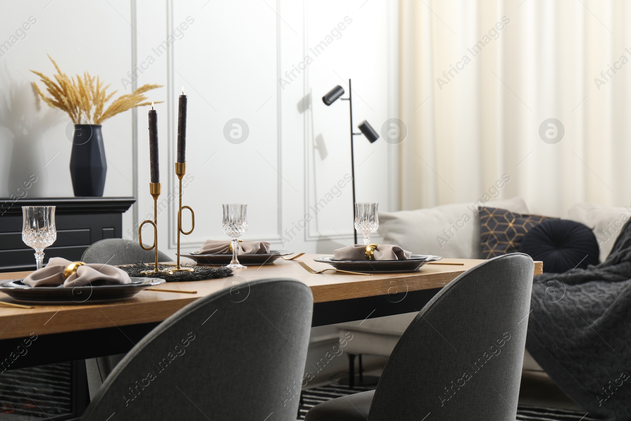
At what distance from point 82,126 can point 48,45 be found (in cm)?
41

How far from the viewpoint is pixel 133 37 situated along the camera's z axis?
8.52 ft

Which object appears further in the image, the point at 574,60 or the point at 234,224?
the point at 574,60

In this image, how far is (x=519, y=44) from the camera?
357cm

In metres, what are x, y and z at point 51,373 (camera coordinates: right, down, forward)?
(-0.92, 0.57, 1.99)

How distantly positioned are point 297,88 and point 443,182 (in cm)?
126

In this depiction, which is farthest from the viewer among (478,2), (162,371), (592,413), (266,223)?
(478,2)

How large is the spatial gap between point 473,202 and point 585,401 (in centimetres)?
158

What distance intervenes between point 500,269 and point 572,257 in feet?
6.79

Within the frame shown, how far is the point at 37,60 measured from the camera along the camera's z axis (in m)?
2.29

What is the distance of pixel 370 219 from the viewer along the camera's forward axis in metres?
1.62

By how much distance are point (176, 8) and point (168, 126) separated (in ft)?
1.90

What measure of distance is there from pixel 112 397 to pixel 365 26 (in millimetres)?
3539

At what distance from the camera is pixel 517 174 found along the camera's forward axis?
11.8ft

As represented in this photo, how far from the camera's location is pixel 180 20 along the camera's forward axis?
279 centimetres

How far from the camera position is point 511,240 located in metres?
3.11

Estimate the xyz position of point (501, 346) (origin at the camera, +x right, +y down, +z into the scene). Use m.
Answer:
(0.35, 0.25, 1.08)

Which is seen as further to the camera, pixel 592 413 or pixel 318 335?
pixel 318 335

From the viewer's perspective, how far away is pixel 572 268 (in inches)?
112

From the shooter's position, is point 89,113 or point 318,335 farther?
point 318,335

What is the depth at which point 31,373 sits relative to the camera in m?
1.92

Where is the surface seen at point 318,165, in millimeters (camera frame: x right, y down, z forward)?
(18, -274, 3457)

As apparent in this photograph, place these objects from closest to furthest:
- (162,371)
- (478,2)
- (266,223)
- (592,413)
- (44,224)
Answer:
1. (162,371)
2. (44,224)
3. (592,413)
4. (266,223)
5. (478,2)
